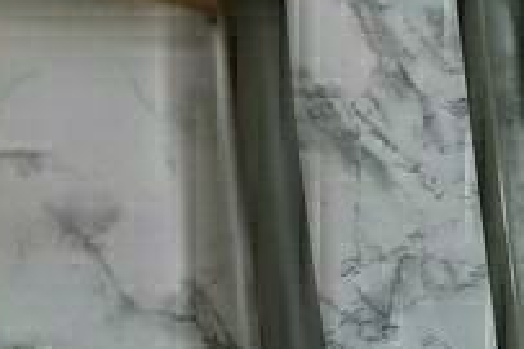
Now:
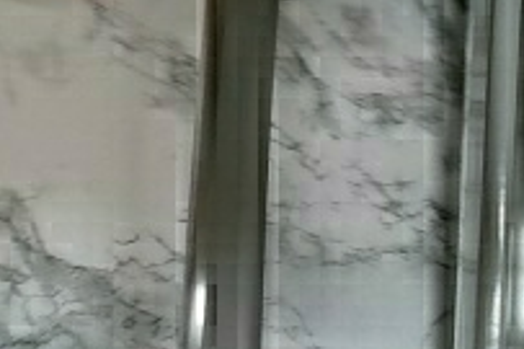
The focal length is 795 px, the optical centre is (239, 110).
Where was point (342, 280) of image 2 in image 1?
[472, 302]
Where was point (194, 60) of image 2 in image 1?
[324, 89]
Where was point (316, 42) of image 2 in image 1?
[412, 52]
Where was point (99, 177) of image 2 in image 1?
hidden
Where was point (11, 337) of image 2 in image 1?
out of view
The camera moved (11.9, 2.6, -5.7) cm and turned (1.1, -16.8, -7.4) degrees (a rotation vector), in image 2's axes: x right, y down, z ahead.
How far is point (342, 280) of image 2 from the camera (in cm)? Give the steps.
Same point in image 1: (472, 302)
Lens distortion: small
Without the rotation = (472, 302) rotated by (-1.1, 16.8, 7.4) degrees = (725, 396)
Parallax in x = 725 - 342 = 383 px
Pixels from centre = 725 - 239 = 486 px
Depth = (focal length · move right - pixels from centre · move ahead) / parallax = (795 · 11.9 - 486 · (-5.7)) / 383 = (9460.5 - (-2770.2)) / 383 = 12230.7 / 383 = 31.9 cm
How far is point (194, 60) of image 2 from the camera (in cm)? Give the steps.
Same point in image 1: (324, 89)
Lens distortion: small
Without the rotation = (324, 89) rotated by (-1.1, 16.8, 7.4) degrees = (575, 131)
Parallax in x = 575 - 194 = 381 px
Pixels from centre = 575 - 239 = 336 px
Depth = (focal length · move right - pixels from centre · move ahead) / parallax = (795 · 11.9 - 336 · (-5.7)) / 381 = (9460.5 - (-1915.2)) / 381 = 11375.7 / 381 = 29.9 cm
